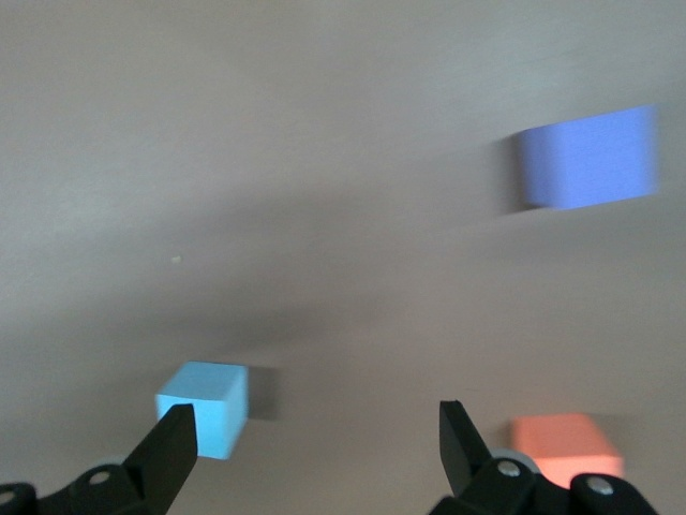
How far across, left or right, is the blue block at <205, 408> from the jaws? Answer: Left by 109 mm
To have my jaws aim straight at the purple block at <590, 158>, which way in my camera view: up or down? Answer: Up
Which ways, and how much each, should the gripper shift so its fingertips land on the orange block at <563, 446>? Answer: Right by 205 mm, down by 128 mm, forward by 183 mm
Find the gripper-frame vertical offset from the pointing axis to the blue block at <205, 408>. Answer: Down by 91 mm
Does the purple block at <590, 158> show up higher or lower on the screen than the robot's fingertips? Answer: Higher
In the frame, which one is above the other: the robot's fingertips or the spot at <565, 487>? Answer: The robot's fingertips
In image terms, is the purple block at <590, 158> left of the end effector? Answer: Nope
